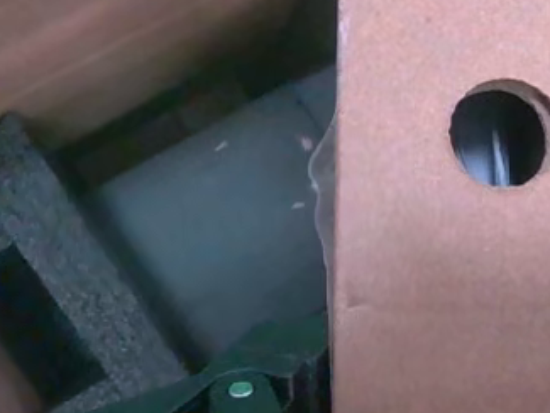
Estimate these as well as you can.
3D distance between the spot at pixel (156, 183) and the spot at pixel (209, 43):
4 in
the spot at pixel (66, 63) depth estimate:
18 in
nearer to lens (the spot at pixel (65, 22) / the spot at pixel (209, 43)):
The spot at pixel (65, 22)
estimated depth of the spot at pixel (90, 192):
22 in
